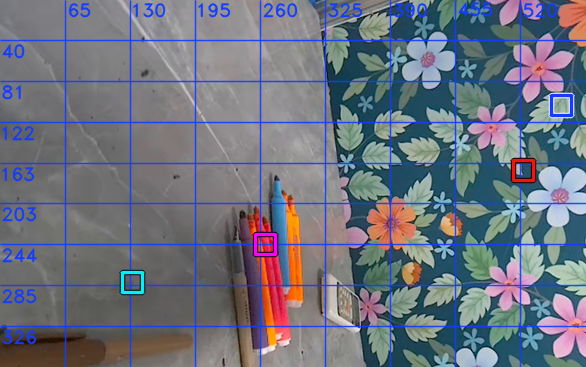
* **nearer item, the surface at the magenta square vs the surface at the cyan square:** The surface at the cyan square.
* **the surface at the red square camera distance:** 69.3 centimeters.
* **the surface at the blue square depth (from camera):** 68.2 centimeters.
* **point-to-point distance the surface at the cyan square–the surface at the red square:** 63.2 centimeters.
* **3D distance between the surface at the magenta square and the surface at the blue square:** 54.4 centimeters.
